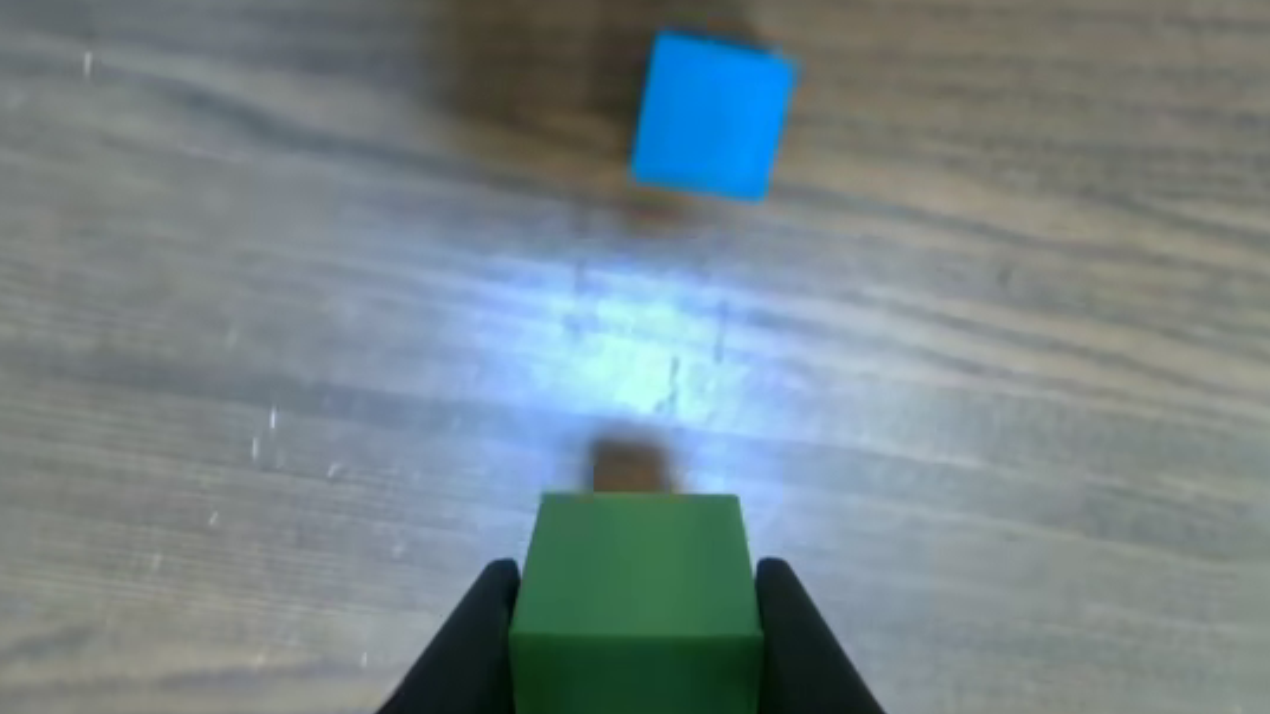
### Suppose the green cube at (635, 625) and the blue cube at (717, 81) were aligned directly in front of the lens, one behind the other. Which would be hidden, the green cube at (635, 625) or the blue cube at (717, 81)?
the blue cube

### A caption banner slides in from one edge of the photo. From which edge, top or bottom, must it come to cover the green cube at (635, 625) before the blue cube at (717, 81)?
bottom

